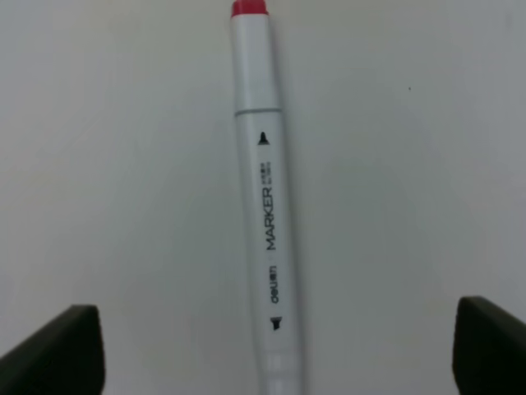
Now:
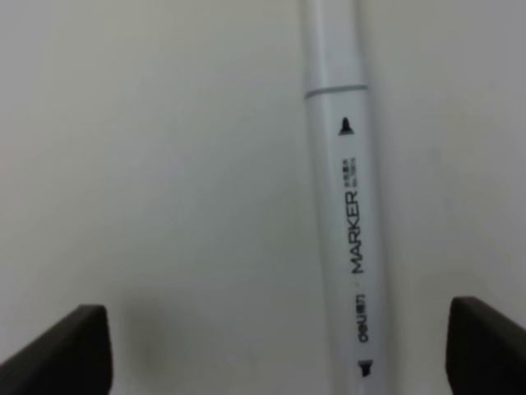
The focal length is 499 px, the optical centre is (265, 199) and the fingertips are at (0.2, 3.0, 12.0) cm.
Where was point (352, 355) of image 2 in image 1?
[265, 313]
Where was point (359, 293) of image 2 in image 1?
[272, 265]
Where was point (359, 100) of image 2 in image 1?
[274, 120]
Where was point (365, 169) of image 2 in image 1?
[277, 171]
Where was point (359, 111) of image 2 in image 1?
[274, 128]
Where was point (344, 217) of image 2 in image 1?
[261, 206]
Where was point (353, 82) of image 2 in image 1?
[270, 106]
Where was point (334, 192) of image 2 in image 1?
[254, 188]
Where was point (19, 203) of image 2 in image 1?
out of view
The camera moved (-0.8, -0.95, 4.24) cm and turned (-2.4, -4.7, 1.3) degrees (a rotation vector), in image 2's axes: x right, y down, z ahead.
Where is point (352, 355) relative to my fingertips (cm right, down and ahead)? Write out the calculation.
Same point in image 1: (265, 313)
Lens distortion: small
Without the rotation = (265, 313) rotated by (2.4, 4.7, -1.3) degrees = (308, 291)
Shift in y = 291 - 355 = -64 px
Pixels from centre = 291 - 199 = 92 px
Depth = (focal length * move down - pixels from centre * move ahead) / shift = (499 * (-0.95) - 92 * 4.24) / (-64) = (-474.05 - 390.08) / (-64) = -864.13 / (-64) = 13.5 cm
Right of the camera = (x - centre x) * depth / focal length = (352 - 265) * 13.5 / 499 = 2.4 cm
Down from the camera = (y - centre y) * depth / focal length = (355 - 199) * 13.5 / 499 = 4.2 cm
Offset = (right, down, depth) - fingertips = (2.4, 4.2, 13.5) - (0.2, 3.0, 12.0) = (2.2, 1.2, 1.5) cm
Between the fingers? maybe
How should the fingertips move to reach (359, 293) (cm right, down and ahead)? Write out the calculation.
Same point in image 1: (272, 265)
Lens distortion: small
Without the rotation = (272, 265) rotated by (2.4, 4.7, -1.3) degrees = (314, 243)
Shift in y = 243 - 293 = -50 px
Pixels from centre = 243 - 199 = 44 px
Depth = (focal length * move down - pixels from centre * move ahead) / shift = (499 * (-0.95) - 44 * 4.24) / (-50) = (-474.05 - 186.56) / (-50) = -660.61 / (-50) = 13.2 cm
Right of the camera = (x - centre x) * depth / focal length = (359 - 265) * 13.2 / 499 = 2.5 cm
Down from the camera = (y - centre y) * depth / focal length = (293 - 199) * 13.2 / 499 = 2.5 cm
Offset = (right, down, depth) - fingertips = (2.5, 2.5, 13.2) - (0.2, 3.0, 12.0) = (2.3, -0.5, 1.2) cm
Between the fingers? maybe
